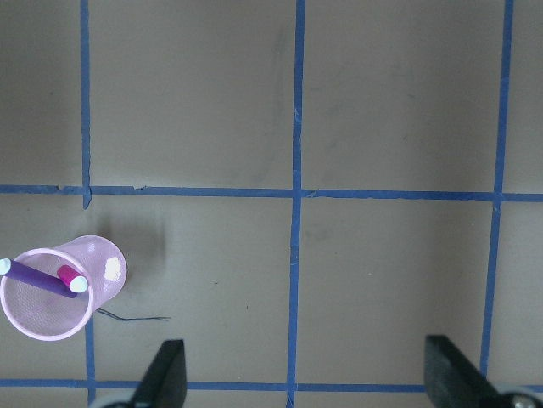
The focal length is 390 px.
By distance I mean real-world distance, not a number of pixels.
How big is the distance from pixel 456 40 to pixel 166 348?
46.3 centimetres

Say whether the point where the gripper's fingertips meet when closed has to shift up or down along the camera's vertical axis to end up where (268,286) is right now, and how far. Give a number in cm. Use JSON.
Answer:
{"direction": "down", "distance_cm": 4.1}

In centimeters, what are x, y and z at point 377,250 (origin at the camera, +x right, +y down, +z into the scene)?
(12.4, 5.5, 47.3)

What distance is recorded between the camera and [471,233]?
472mm

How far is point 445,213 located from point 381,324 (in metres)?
0.154

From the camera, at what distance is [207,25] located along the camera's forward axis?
44.6cm

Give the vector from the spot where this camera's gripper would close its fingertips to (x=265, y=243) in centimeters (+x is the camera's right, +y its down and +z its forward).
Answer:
(-2.1, -1.1, 31.1)

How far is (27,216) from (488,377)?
595mm

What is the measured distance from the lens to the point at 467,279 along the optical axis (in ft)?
1.565

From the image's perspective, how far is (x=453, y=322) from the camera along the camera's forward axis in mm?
482

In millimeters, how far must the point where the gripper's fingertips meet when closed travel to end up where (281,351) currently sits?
347

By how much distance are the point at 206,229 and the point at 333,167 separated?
0.548ft

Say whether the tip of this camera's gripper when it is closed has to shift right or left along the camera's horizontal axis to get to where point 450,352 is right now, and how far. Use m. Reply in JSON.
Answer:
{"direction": "right", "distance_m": 0.046}

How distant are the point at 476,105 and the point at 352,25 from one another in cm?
17.1

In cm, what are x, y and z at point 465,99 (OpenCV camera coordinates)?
(22.3, -12.2, 45.7)

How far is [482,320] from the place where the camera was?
18.99 inches

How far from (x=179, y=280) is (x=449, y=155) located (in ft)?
1.158

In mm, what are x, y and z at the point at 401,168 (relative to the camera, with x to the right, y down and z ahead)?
(151, -41, 464)

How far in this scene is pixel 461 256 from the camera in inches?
18.68

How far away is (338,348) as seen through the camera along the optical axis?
0.485 metres

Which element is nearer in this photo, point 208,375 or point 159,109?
point 159,109

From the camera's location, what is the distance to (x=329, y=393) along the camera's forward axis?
49.0cm

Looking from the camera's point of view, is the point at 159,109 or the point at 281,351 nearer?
the point at 159,109

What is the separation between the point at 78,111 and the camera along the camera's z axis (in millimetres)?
454
